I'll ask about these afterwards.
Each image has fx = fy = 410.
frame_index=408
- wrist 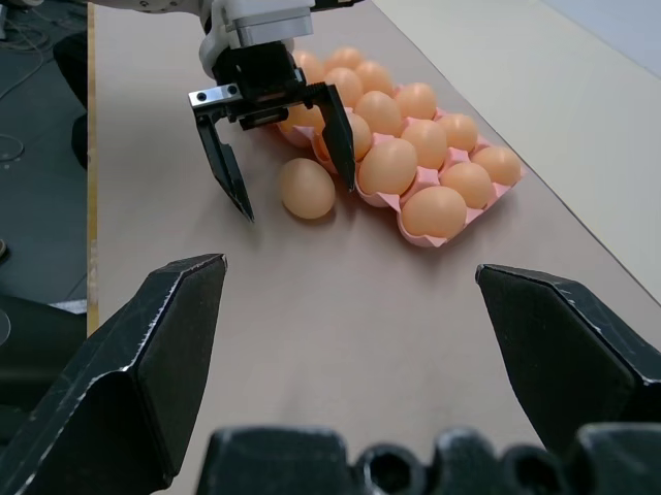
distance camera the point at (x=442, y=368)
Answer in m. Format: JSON {"result_m": 0.24}
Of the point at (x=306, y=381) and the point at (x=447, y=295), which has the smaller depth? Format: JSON {"result": "point at (x=306, y=381)"}
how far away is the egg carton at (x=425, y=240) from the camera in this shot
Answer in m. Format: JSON {"result_m": 0.28}
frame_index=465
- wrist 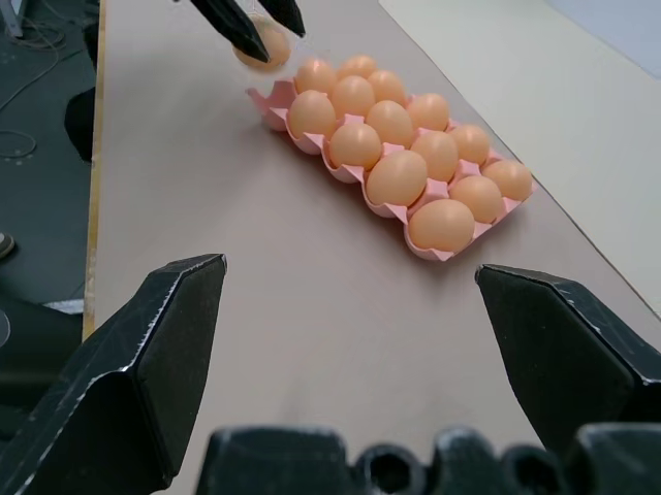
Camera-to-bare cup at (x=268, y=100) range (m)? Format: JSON {"result_m": 0.36}
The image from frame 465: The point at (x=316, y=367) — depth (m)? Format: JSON {"result_m": 0.22}
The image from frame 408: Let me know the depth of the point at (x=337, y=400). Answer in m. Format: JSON {"result_m": 0.21}
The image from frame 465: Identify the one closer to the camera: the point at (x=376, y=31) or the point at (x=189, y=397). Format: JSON {"result": "point at (x=189, y=397)"}
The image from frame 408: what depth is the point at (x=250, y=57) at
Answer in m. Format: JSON {"result_m": 0.26}
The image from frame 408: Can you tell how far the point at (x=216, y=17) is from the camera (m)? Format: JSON {"result_m": 0.23}
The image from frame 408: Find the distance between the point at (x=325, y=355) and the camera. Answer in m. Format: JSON {"result_m": 0.23}
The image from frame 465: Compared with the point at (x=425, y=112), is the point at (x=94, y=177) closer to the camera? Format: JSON {"result": true}
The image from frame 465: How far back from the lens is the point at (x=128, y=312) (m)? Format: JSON {"result_m": 0.07}
